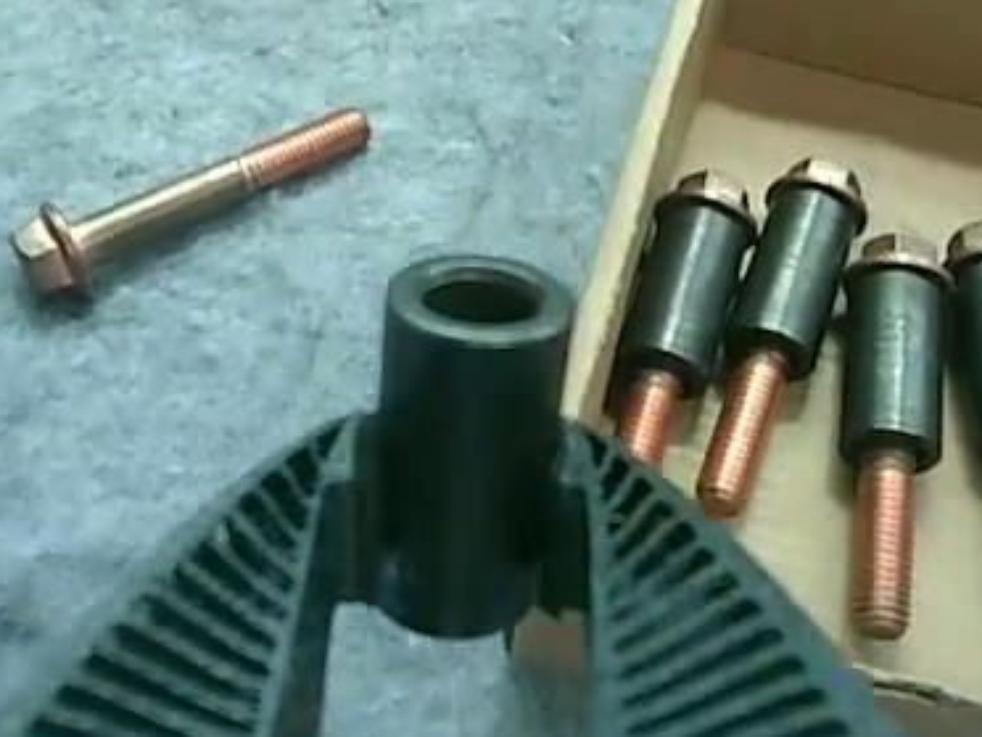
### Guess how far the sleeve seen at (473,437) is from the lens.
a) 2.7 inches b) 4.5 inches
b

